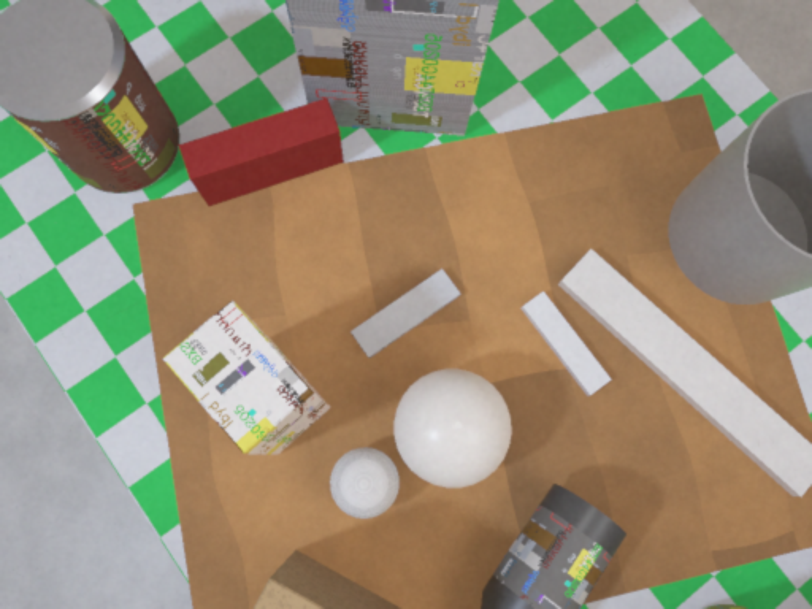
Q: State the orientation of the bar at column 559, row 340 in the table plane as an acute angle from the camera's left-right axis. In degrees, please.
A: Approx. 54°.
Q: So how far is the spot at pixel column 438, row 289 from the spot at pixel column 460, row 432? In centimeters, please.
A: Approx. 11 cm.
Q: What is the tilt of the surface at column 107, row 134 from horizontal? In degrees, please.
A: Approx. 90°.
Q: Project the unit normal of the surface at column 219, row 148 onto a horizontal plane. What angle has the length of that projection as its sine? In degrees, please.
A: Approx. 0°.
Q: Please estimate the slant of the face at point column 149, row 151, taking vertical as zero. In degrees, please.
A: Approx. 0°.
